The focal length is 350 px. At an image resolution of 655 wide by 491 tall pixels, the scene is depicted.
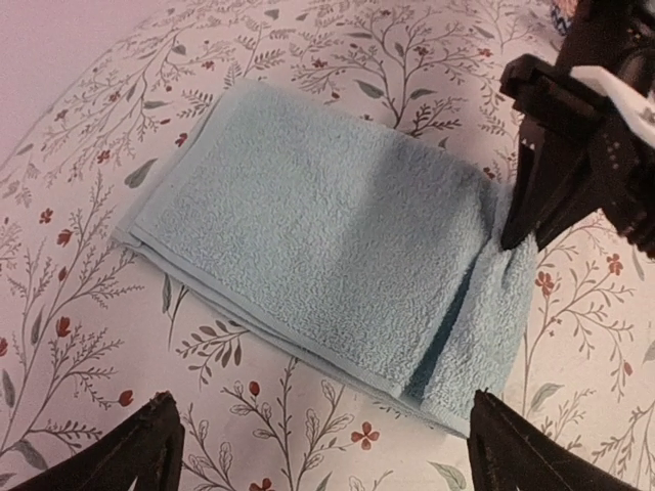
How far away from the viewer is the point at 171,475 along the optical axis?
0.262ft

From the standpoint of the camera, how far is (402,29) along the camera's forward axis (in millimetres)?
329

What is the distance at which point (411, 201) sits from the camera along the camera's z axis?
214 millimetres

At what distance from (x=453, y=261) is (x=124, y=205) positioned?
23.3cm

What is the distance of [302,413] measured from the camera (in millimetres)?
169

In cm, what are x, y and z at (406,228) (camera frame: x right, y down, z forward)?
(5.0, -0.7, 20.6)

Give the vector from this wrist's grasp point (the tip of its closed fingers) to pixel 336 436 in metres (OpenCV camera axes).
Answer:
(0.006, 0.051, 0.069)

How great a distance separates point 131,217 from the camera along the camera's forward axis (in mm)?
229

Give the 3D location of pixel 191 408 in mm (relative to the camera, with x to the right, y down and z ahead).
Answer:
(-74, 94, 170)

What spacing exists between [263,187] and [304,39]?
0.20 meters

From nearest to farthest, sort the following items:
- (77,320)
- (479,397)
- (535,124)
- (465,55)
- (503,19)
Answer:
(479,397) < (535,124) < (77,320) < (465,55) < (503,19)

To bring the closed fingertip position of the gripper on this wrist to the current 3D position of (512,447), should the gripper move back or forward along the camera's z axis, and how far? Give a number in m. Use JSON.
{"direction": "back", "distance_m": 0.028}

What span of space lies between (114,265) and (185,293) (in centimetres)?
6.3

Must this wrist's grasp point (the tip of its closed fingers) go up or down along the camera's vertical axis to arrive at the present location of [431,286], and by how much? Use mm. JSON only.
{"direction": "up", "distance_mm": 26}

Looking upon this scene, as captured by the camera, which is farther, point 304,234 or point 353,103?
point 353,103

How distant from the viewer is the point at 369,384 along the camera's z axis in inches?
6.74

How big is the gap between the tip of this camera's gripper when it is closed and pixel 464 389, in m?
0.09

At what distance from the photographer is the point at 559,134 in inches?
5.26

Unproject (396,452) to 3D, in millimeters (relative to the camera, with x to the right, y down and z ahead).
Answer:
(38, 111, 157)

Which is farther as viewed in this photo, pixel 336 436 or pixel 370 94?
pixel 370 94

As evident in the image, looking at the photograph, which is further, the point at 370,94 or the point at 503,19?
the point at 503,19

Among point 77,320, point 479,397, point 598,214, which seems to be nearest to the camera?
point 479,397

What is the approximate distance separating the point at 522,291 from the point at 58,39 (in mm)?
507

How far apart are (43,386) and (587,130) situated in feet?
1.16

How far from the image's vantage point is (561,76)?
123 millimetres

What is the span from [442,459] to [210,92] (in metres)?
0.33

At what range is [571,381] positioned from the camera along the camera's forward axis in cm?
16.6
